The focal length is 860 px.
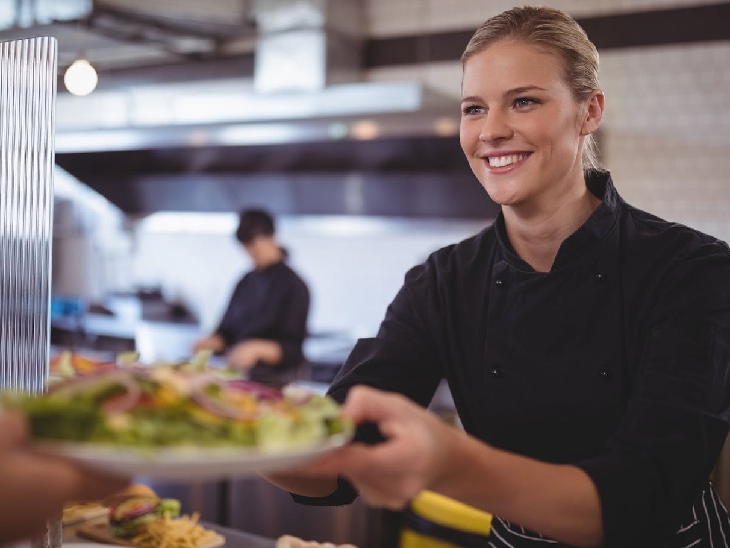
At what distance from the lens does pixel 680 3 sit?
4.73 meters

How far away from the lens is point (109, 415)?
2.92 ft

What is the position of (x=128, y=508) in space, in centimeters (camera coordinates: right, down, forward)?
(-50, 50, 183)

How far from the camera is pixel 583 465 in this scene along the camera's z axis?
118 centimetres

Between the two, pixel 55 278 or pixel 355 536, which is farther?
pixel 55 278

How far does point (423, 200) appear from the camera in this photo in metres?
5.23

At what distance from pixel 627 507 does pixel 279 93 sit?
14.1 ft

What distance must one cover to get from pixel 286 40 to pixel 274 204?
3.85 ft

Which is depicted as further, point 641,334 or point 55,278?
point 55,278

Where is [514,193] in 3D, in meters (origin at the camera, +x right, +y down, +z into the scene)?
(0.26, -0.14, 1.50)

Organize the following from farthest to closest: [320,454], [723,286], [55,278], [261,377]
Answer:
[55,278], [261,377], [723,286], [320,454]

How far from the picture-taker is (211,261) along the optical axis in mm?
6470

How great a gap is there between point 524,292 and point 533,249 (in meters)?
0.09

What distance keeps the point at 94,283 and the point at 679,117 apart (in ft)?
15.8

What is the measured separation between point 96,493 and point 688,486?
0.81m

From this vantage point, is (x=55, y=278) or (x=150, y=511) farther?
(x=55, y=278)

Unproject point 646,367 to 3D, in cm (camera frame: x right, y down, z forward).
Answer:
(43, 14, 131)

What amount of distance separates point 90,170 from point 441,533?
16.7ft

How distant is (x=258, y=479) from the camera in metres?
3.28

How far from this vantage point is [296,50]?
16.8 feet

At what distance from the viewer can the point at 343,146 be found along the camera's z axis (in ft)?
17.1

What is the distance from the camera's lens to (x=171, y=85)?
622 centimetres

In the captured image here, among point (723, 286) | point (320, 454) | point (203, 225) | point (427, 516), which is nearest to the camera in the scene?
point (320, 454)
